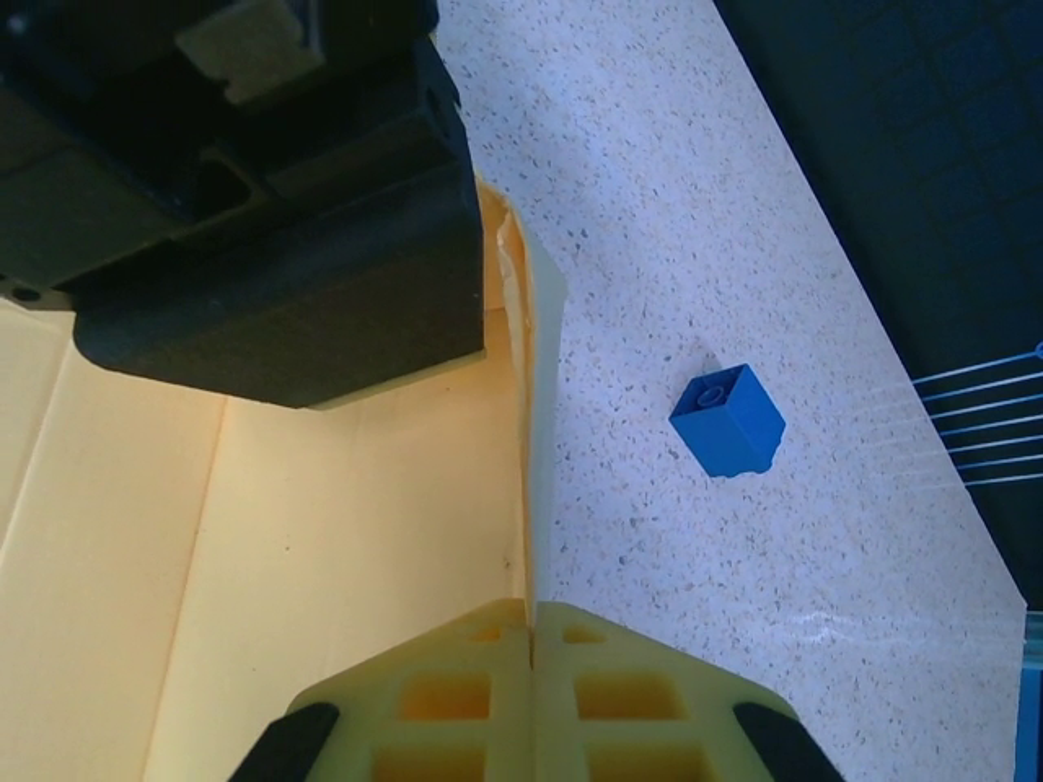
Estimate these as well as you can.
Please say whether the cube at (729,421) appears left or right of the paper box at (326,538) in the photo.
Answer: Right.
If you use the cube at (729,421) as a reference, is the black casing on the left or the right in the photo?
Answer: Left.
Does the width of the cube at (729,421) fall short of 100 millimetres?
Answer: Yes.
compared to the paper box at (326,538), is the cube at (729,421) farther from or closer to the camera?
Answer: Farther.
To get to the paper box at (326,538), does the black casing need to travel up or down in the frame?
Answer: Down.
